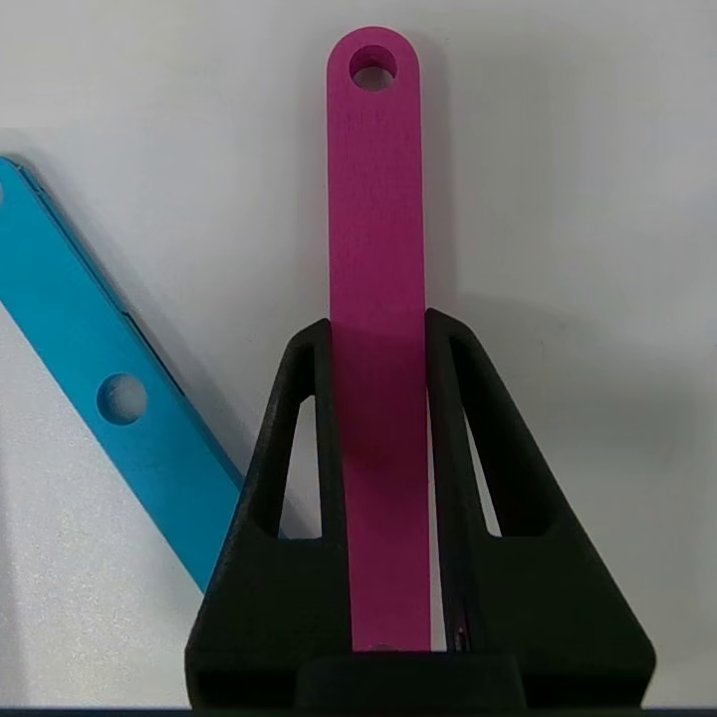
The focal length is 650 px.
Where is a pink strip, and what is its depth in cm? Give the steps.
Position in the image: (375, 198)
Edges: (331, 339), (424, 337)
Apparent size = √((424 - 331)² + (339 - 337)²) = 93 px
Real size ≈ 1.7 cm
Depth = focal length × real size / apparent size = 650 × 1.7 / 93 = 11.9 cm
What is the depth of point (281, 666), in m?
0.068
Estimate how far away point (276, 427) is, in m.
0.103
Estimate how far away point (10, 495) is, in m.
0.135
